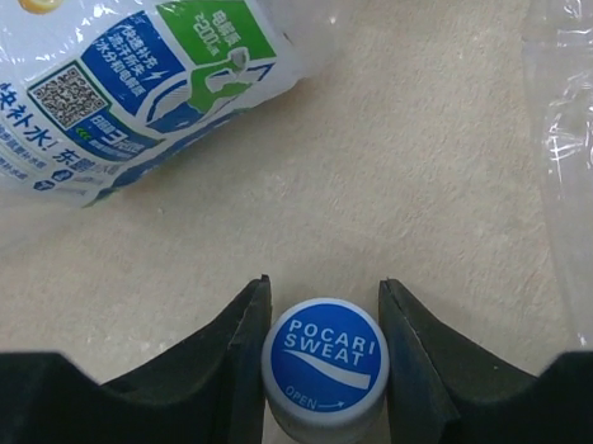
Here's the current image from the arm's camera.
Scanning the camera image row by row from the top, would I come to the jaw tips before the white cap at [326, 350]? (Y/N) Y.
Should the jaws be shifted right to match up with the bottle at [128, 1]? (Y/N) N
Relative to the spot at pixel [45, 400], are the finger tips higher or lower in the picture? Higher.
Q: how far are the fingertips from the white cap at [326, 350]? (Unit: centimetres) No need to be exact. Roughly 4 cm.
